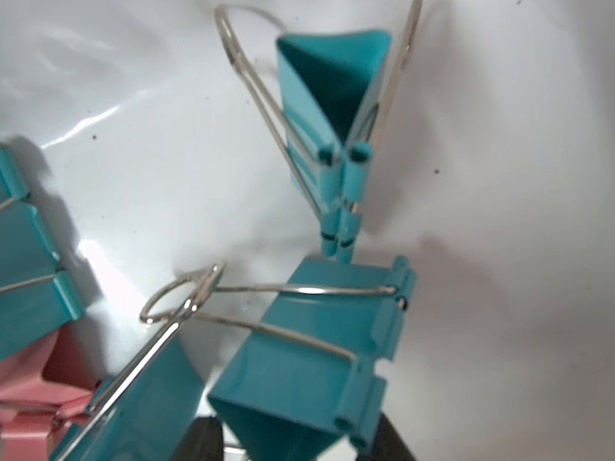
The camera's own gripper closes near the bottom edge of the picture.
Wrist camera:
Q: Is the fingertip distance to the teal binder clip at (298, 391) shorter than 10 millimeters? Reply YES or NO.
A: NO
